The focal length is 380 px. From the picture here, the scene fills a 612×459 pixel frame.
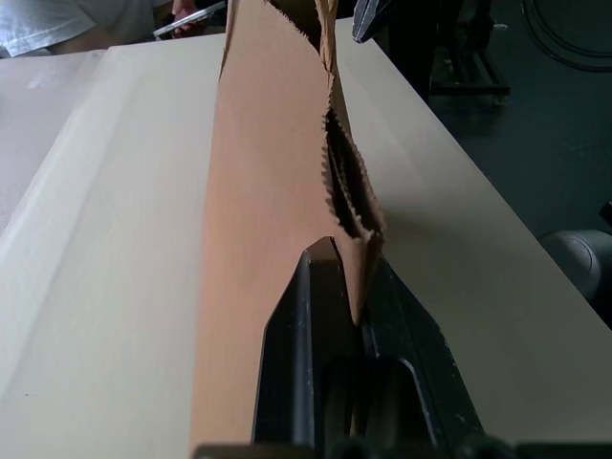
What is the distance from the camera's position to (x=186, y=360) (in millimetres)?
191

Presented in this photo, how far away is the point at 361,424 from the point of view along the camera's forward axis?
0.067m

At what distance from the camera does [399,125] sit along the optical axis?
32.2 centimetres

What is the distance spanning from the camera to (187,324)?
206 millimetres

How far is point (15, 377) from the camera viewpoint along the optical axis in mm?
191

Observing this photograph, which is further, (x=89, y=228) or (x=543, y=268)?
(x=89, y=228)

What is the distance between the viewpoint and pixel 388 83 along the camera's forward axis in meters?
0.379

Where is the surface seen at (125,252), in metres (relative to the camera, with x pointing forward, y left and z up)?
(0.245, 0.117, -0.013)

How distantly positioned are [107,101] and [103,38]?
0.456 meters

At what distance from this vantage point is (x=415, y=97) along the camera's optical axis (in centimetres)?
35.3

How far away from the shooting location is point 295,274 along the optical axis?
0.241 feet

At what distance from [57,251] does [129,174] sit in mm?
84

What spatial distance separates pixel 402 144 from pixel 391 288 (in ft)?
0.830

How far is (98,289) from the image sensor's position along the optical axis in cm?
22.6

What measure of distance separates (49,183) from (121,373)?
197 millimetres

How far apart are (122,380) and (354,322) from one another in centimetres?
16.5

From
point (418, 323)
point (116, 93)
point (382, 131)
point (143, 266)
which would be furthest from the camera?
point (116, 93)

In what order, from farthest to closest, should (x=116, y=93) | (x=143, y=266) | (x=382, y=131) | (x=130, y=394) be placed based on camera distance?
1. (x=116, y=93)
2. (x=382, y=131)
3. (x=143, y=266)
4. (x=130, y=394)

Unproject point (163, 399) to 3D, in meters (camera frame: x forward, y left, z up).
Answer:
(0.178, 0.067, -0.079)

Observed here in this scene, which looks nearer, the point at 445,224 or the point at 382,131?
the point at 445,224

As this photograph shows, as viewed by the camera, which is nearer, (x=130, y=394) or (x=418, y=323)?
(x=418, y=323)

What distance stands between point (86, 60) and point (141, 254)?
0.397 metres

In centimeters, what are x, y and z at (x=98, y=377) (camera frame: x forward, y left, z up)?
(18.8, 10.4, -7.3)
